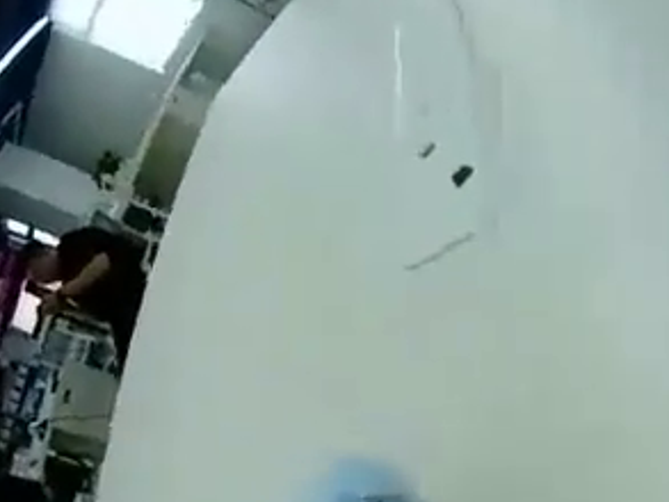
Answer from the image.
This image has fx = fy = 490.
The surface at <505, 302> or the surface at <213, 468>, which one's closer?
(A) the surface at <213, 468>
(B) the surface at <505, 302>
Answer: B
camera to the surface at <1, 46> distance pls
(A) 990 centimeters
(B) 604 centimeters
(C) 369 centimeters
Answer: C
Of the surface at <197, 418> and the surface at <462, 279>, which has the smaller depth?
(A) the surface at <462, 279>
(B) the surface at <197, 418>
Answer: A
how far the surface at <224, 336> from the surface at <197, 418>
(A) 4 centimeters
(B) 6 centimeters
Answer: B
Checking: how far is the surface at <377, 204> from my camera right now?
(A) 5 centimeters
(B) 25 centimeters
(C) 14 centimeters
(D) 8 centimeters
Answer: B
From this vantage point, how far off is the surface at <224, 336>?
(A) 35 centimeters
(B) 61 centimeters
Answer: A
